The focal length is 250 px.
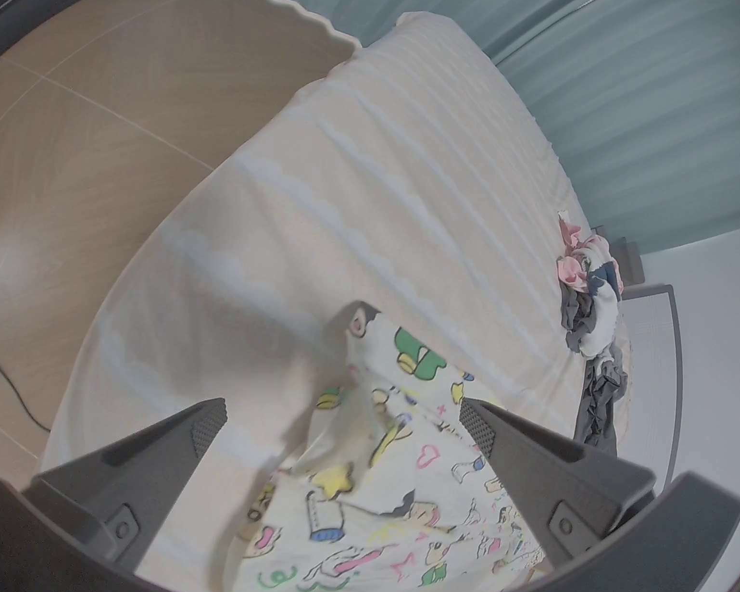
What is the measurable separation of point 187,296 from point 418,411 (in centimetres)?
16.1

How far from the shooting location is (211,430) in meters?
0.077

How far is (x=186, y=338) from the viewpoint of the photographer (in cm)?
11.3

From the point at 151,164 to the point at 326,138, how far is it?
21.82 inches

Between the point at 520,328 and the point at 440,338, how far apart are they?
17.3 cm

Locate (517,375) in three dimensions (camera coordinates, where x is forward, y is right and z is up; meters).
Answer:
(0.299, 0.194, -0.104)

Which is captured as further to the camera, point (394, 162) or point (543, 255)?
point (543, 255)

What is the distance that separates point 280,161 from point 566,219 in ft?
2.545

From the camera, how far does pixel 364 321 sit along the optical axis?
6.63 inches

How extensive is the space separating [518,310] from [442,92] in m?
0.356

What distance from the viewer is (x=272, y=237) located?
150mm

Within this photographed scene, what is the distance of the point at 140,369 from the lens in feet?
0.317

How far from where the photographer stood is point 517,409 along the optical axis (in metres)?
0.289

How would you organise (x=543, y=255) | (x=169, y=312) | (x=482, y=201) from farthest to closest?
(x=543, y=255)
(x=482, y=201)
(x=169, y=312)

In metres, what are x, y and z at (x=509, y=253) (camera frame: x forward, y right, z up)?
(0.331, 0.199, 0.058)

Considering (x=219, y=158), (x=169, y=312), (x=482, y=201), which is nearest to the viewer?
(x=169, y=312)

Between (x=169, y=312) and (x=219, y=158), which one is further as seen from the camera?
(x=219, y=158)

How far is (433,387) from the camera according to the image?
185 mm

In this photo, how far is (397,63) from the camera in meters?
0.283

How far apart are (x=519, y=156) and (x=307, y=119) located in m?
0.510

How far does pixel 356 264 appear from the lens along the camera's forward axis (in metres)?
0.183

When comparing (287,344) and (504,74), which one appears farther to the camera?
(504,74)

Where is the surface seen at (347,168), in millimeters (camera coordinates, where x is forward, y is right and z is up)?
(193, -17, 106)
